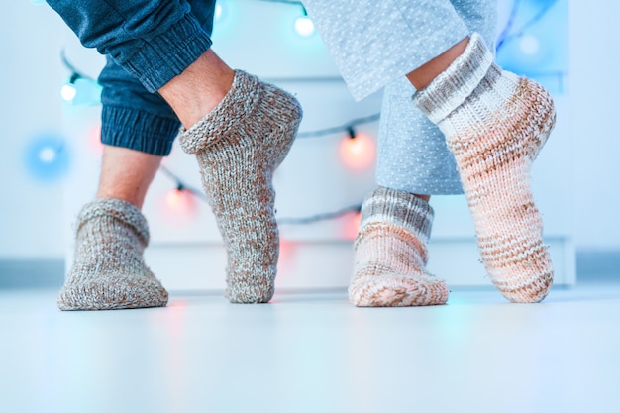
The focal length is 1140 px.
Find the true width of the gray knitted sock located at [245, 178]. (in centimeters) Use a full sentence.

The gray knitted sock located at [245, 178] is roughly 8 cm across.

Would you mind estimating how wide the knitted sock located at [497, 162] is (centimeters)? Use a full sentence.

To fit around the knitted sock located at [497, 162], the fingers should spread 10 cm.

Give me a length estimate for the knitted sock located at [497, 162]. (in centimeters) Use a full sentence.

The overall length of the knitted sock located at [497, 162] works out to 30 cm.

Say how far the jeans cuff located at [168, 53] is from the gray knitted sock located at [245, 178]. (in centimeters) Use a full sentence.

The vector from the jeans cuff located at [168, 53] to the gray knitted sock located at [245, 178] has a length of 19 cm.

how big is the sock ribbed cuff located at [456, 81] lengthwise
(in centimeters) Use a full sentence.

The length of the sock ribbed cuff located at [456, 81] is about 10 cm.

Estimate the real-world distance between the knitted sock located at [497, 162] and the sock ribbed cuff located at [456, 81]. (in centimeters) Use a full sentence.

The estimated distance from the sock ribbed cuff located at [456, 81] to the knitted sock located at [497, 162] is 11 cm.

